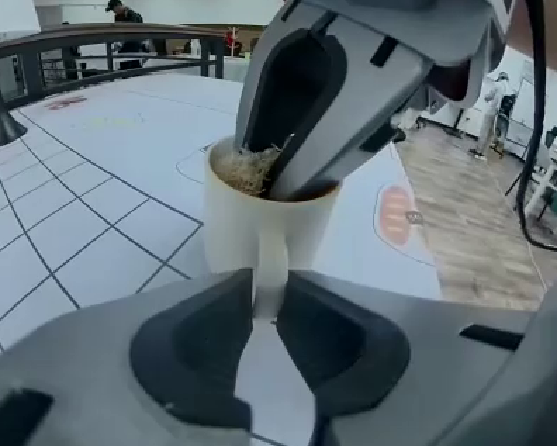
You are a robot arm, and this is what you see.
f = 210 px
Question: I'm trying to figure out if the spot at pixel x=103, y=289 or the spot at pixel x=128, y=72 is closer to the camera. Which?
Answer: The spot at pixel x=103, y=289.

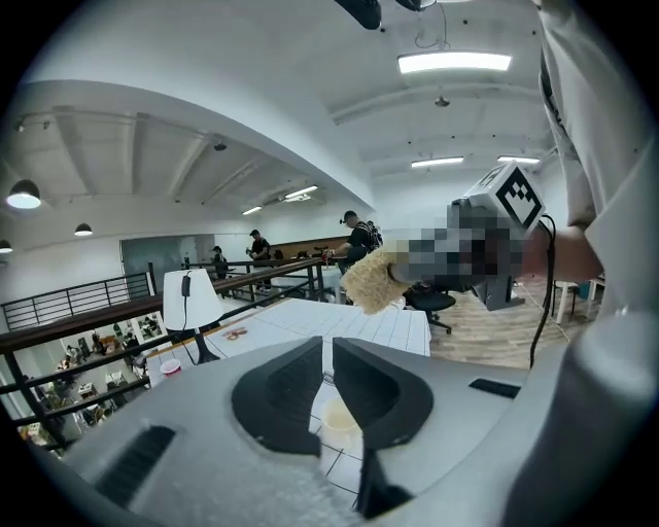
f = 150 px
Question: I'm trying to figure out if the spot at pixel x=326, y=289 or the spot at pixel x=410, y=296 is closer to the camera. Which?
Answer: The spot at pixel x=410, y=296.

